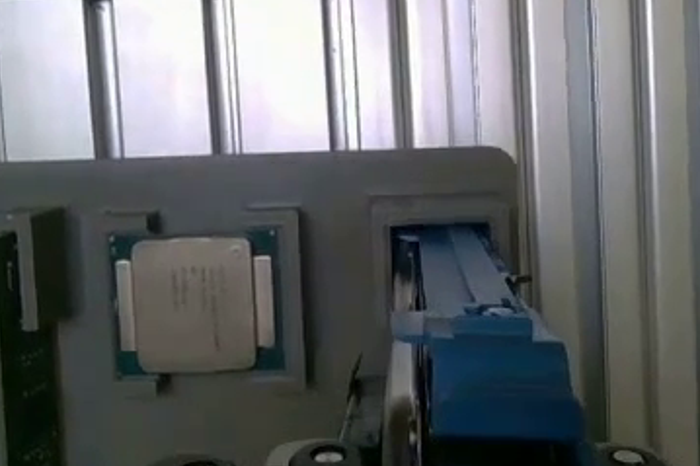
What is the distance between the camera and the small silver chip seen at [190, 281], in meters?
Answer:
about 0.235 meters
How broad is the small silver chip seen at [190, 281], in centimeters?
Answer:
about 3.7 centimeters
